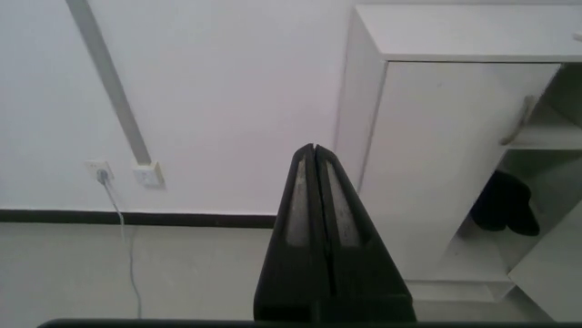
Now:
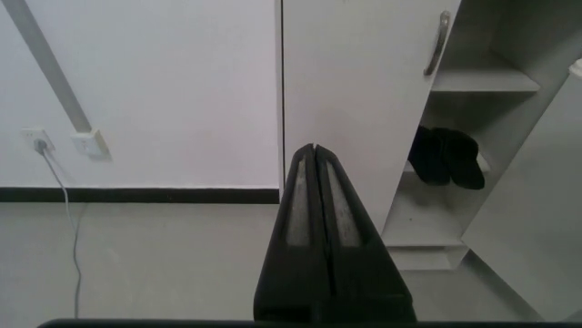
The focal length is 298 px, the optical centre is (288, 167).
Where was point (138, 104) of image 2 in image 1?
[200, 141]
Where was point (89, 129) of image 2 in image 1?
[149, 162]
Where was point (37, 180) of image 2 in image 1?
[94, 205]
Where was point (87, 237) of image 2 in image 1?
[142, 260]
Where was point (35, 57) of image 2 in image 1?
[112, 103]
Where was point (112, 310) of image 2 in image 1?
out of view
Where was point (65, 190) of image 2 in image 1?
[121, 214]
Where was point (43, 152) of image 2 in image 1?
[104, 181]
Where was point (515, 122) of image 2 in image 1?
[573, 174]
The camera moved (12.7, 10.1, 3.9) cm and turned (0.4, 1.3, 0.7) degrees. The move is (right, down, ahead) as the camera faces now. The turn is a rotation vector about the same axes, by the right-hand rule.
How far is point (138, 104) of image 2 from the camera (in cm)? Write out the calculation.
Match in image 1: (200, 141)
Lens distortion: small
Without the rotation = (200, 141) rotated by (-0.4, -1.3, -0.7) degrees = (192, 144)
Disparity in x = 192 - 138 = 54 px
Pixels from centre = 192 - 288 = -96 px
Depth = (focal length * move right - pixels from centre * move ahead) / disparity = (298 * 12.7 - (-96) * 3.9) / 54 = (3784.6 - (-374.4)) / 54 = 4159 / 54 = 77.0 cm
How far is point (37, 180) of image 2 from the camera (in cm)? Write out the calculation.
Match in image 1: (94, 205)
Lens distortion: small
Without the rotation = (94, 205) rotated by (-0.4, -1.3, -0.7) degrees = (85, 210)
Disparity in x = 85 - 37 = 48 px
Pixels from centre = 85 - 288 = -203 px
Depth = (focal length * move right - pixels from centre * move ahead) / disparity = (298 * 12.7 - (-203) * 3.9) / 48 = (3784.6 - (-791.7)) / 48 = 4576.3 / 48 = 95.3 cm
